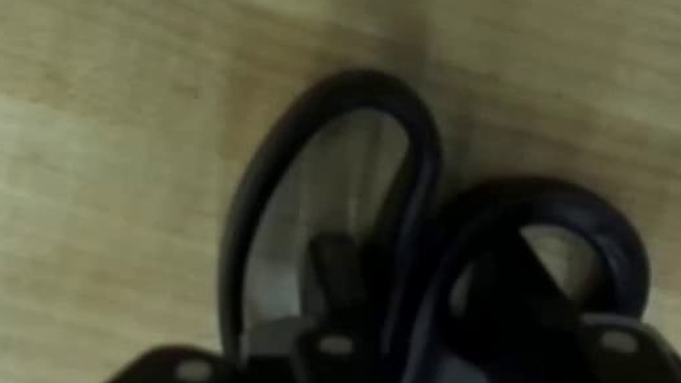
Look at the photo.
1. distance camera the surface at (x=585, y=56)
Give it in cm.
16.0 centimetres.
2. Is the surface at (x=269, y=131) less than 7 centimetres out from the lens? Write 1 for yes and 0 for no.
0
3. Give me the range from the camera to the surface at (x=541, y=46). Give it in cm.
15.9 centimetres.
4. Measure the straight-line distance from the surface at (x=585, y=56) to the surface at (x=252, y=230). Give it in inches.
2.4 inches.
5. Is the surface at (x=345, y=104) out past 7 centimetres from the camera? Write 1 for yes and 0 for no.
1
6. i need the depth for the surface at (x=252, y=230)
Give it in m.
0.162 metres.
